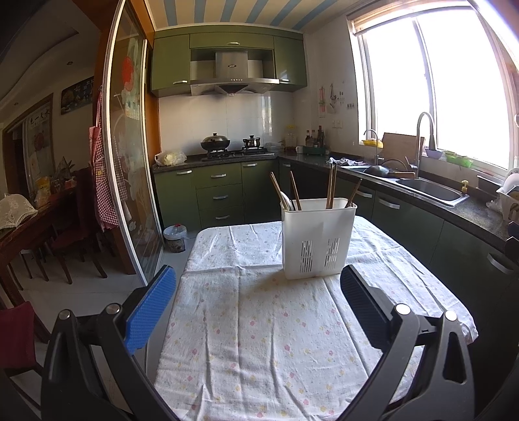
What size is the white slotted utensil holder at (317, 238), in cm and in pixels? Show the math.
True span ≈ 16.4 cm
Edges: (318, 198), (320, 276)
Span in the image = sqrt((320 - 318)^2 + (276 - 198)^2) = 78 px
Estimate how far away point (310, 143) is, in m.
2.020
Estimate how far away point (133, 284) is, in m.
1.318
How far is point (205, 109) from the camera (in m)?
2.125
